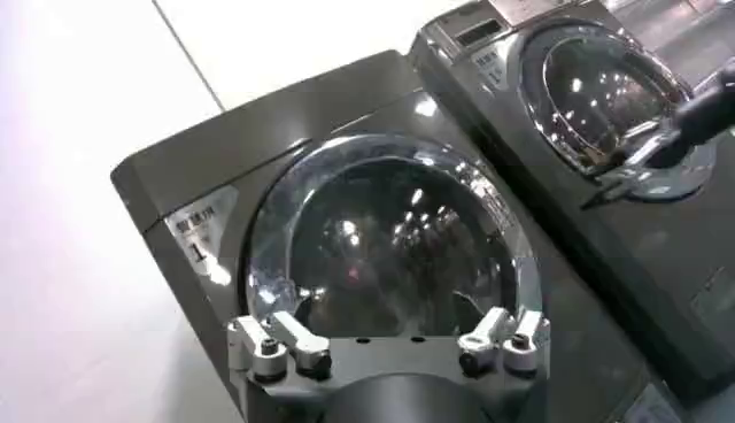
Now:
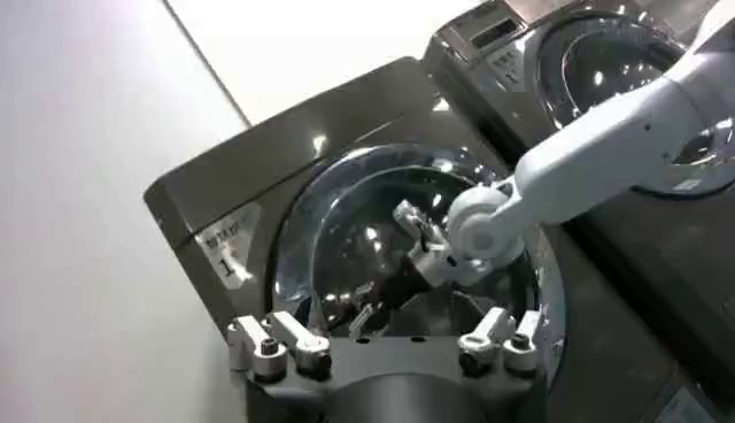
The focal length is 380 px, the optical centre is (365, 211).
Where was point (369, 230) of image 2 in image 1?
[347, 223]
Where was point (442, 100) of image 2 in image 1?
[425, 94]
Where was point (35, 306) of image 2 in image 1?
out of view
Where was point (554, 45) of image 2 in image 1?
[535, 48]
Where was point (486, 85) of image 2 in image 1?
[469, 82]
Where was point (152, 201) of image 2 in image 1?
[118, 180]
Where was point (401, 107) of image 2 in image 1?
[384, 99]
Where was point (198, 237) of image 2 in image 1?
[167, 219]
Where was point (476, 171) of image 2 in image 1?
[457, 168]
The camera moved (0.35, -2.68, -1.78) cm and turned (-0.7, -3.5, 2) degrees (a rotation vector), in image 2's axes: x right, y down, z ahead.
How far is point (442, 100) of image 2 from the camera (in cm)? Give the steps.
In image 1: (425, 94)
Lens distortion: small
Without the rotation = (425, 94) rotated by (0.7, 3.5, -2) degrees = (445, 85)
Shift in y = 85 - 100 = -15 px
Pixels from centre = 85 - 211 = -126 px
Depth = (focal length * move down - pixels from centre * move ahead) / shift = (380 * (-2.68) - (-126) * (-1.78)) / (-15) = (-1018.4 - 224.28) / (-15) = -1242.68 / (-15) = 82.8 cm
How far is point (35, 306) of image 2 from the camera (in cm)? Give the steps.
In image 1: out of view, so can't triangulate
Depth by eye ~ 117.7 cm
